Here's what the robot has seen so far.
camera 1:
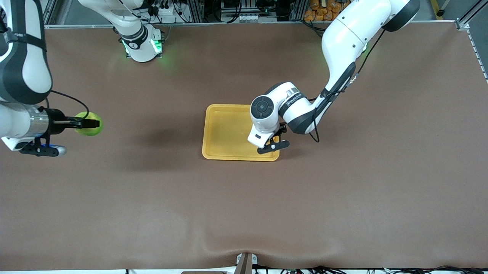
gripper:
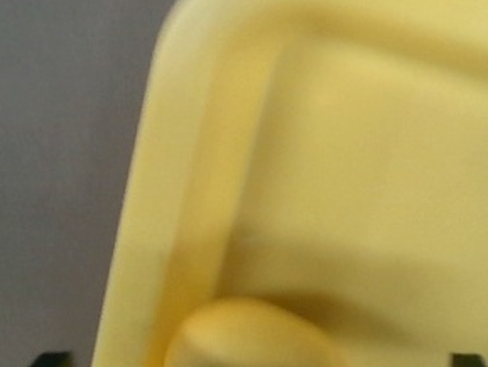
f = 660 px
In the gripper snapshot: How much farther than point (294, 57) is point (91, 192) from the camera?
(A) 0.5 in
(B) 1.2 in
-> B
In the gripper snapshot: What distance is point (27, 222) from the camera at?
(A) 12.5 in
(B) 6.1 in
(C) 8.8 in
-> C
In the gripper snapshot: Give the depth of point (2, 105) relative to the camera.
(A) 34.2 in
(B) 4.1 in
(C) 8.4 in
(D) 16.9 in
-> C
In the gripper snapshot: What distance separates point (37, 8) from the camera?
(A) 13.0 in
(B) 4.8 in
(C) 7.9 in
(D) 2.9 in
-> C
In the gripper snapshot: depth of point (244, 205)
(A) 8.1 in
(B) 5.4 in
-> A
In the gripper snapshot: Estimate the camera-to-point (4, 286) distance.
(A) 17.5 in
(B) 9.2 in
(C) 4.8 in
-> B
